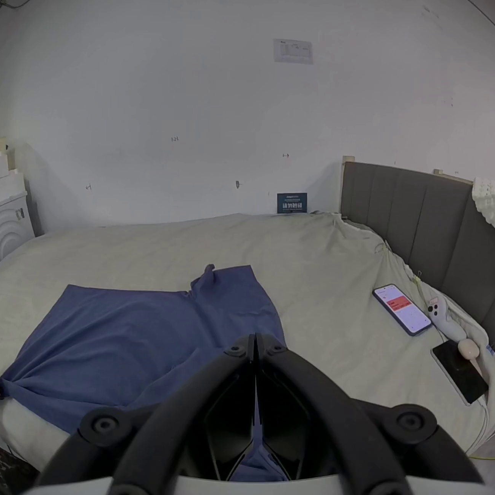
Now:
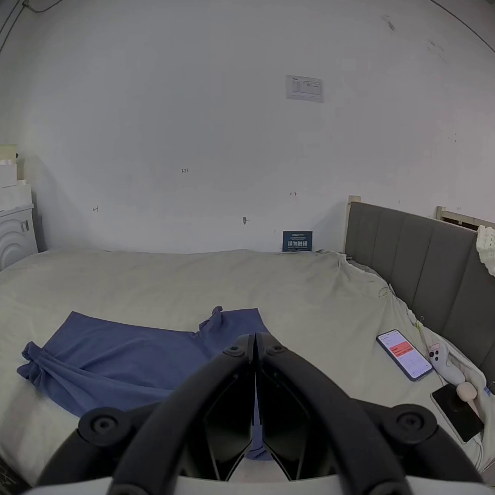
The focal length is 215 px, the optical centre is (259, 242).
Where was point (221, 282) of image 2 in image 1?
[215, 244]
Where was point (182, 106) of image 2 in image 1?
[168, 75]
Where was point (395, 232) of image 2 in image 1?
[389, 187]
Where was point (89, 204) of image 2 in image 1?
[82, 183]
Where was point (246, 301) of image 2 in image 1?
[239, 259]
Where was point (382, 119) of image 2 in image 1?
[375, 80]
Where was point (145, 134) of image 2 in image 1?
[133, 107]
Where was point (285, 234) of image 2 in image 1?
[279, 196]
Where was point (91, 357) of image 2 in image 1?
[86, 325]
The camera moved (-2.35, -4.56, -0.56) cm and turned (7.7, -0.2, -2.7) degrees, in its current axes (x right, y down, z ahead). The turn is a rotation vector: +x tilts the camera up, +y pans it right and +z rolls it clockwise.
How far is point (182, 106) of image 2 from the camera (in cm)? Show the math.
Match in image 1: (168, 75)
Lens distortion: too large to triangulate
Depth by eye ≈ 101.3 cm
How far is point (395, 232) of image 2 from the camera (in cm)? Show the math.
Match in image 1: (389, 187)
Lens distortion: too large to triangulate
Depth by eye ≈ 69.9 cm
